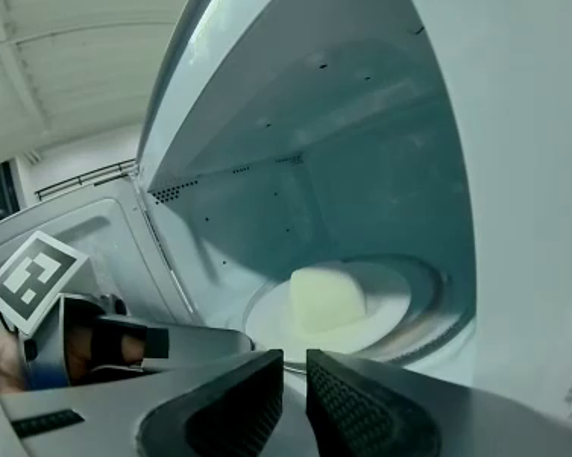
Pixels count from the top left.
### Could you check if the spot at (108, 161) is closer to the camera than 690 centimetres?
Yes.

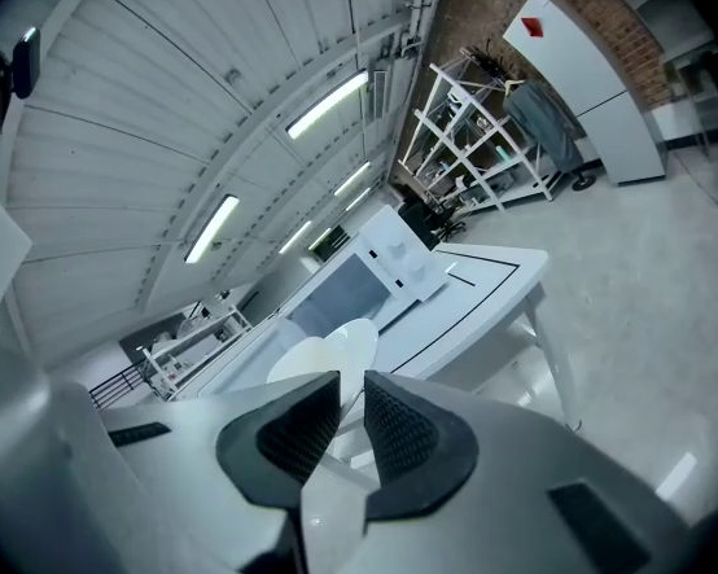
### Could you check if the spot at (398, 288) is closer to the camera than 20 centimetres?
No.

